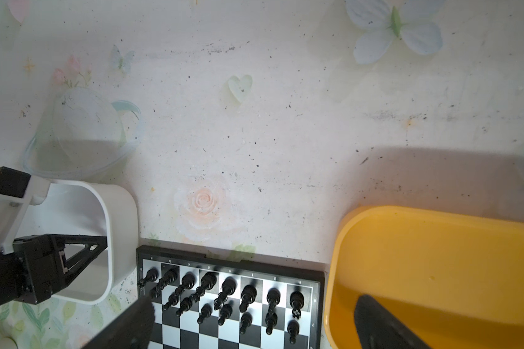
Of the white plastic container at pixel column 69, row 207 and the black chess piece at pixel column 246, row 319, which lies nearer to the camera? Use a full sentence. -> Of the white plastic container at pixel column 69, row 207 and the black chess piece at pixel column 246, row 319, the lower depth value goes to the black chess piece.
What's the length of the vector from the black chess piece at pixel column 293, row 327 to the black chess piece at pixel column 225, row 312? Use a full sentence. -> The distance from the black chess piece at pixel column 293, row 327 to the black chess piece at pixel column 225, row 312 is 9.3 centimeters.
